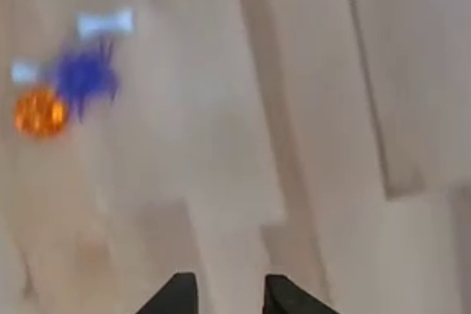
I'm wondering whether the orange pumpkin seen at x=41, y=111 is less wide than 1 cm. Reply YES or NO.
NO
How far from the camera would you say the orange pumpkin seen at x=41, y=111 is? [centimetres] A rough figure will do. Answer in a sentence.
Seen from the camera, the orange pumpkin seen at x=41, y=111 lies at a depth of 24 cm.
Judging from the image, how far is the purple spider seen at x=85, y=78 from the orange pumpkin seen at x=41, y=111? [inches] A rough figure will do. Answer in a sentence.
distance from the purple spider seen at x=85, y=78 to the orange pumpkin seen at x=41, y=111 is roughly 1 in
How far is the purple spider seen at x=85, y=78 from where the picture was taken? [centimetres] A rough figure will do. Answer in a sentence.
The estimated depth of the purple spider seen at x=85, y=78 from the camera is 23 cm.
